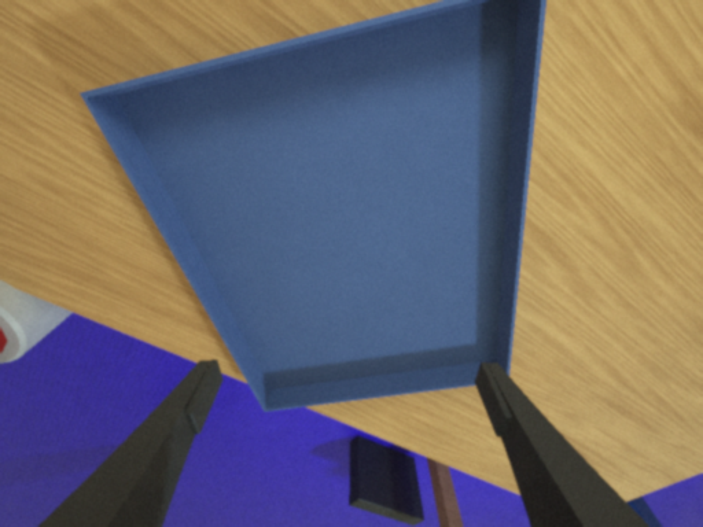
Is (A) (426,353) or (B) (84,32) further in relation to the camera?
(A) (426,353)

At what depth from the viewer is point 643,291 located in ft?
0.816

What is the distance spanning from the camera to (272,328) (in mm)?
266

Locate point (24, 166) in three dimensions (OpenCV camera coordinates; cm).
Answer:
(-21.0, -6.2, 19.8)

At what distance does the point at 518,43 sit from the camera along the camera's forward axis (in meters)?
0.159

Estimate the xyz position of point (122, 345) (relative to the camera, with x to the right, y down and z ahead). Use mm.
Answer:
(-973, 348, 1314)

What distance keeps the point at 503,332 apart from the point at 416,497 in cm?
178.3

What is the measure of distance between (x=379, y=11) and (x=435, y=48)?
0.034 metres

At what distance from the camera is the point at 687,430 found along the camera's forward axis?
0.351 m

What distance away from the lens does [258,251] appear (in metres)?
0.227

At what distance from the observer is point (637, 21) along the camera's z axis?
159 mm

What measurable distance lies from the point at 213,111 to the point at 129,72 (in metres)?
0.047

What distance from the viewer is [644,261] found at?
23.4 cm

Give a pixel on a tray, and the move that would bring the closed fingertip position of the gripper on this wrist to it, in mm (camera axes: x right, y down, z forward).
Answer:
[348, 195], offset (-1, -87, 84)

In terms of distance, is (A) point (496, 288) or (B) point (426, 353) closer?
(A) point (496, 288)

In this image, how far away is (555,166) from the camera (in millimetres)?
197

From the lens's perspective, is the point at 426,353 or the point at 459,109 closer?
the point at 459,109

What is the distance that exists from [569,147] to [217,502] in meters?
2.760
